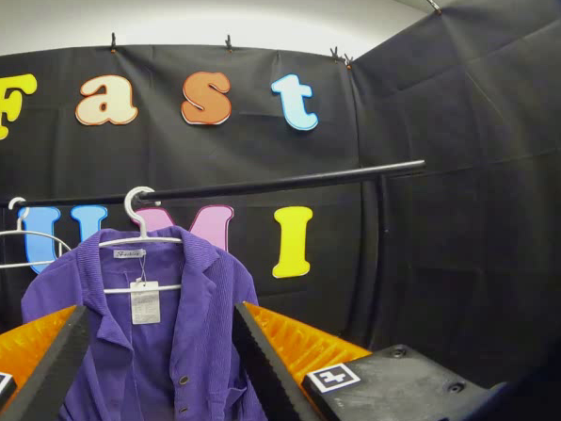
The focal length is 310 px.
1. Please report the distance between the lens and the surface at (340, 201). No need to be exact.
120 cm
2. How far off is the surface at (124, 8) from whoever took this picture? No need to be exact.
119 cm
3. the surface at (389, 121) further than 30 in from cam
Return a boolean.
true
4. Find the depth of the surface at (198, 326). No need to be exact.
45 cm
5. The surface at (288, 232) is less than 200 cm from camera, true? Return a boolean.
true
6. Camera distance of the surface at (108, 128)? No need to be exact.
86 cm
